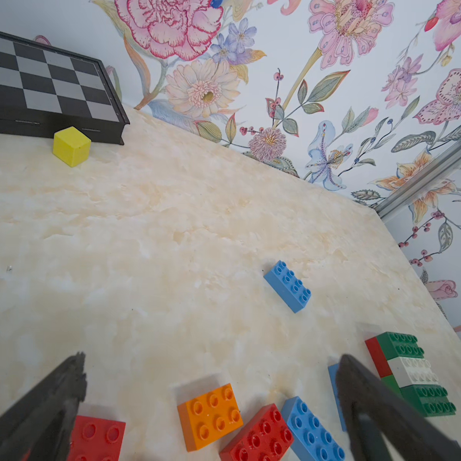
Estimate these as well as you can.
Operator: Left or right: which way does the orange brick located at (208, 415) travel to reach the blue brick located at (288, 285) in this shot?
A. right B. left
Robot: A
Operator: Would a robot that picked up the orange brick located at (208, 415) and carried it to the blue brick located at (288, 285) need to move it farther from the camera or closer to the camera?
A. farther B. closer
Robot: A
